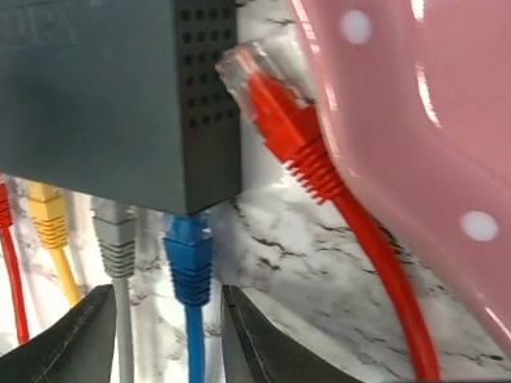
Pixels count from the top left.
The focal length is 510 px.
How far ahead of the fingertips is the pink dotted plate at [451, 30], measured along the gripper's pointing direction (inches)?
0.2 inches
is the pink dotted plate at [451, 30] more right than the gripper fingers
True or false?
True
